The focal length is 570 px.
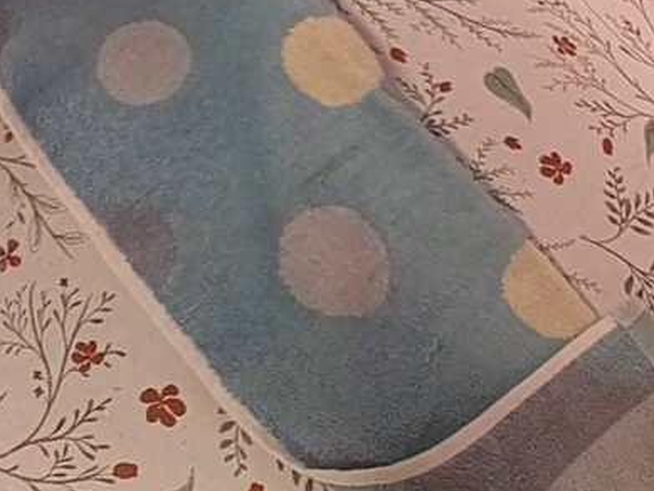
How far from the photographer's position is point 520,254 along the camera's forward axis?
0.756 ft

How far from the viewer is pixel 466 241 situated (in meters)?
0.23

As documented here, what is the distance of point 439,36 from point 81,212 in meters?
0.19

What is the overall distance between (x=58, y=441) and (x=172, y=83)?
6.38 inches

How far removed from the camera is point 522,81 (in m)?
0.27

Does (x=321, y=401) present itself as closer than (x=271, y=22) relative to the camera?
Yes

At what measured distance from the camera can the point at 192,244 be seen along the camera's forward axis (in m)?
0.22

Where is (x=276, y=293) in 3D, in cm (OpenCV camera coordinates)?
(-1.9, 1.8, 21.7)

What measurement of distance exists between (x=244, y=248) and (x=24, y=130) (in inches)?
4.74

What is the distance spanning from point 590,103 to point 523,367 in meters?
0.15

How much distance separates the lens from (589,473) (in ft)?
0.65

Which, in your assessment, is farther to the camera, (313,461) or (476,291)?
(476,291)

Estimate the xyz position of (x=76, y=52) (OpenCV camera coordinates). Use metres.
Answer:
(-0.120, -0.093, 0.247)

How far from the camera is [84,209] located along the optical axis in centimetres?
22.6

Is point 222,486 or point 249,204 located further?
point 249,204

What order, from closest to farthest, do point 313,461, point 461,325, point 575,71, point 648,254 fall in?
point 313,461 → point 461,325 → point 648,254 → point 575,71

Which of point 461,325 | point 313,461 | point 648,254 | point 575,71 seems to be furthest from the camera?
point 575,71

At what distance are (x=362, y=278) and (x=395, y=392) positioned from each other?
46mm

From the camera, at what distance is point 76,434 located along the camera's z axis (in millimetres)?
195

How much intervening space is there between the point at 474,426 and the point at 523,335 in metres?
0.04

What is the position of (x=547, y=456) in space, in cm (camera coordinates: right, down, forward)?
(8.3, 8.0, 19.6)

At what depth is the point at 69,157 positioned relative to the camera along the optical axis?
23.2 cm

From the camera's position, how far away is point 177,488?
0.632ft
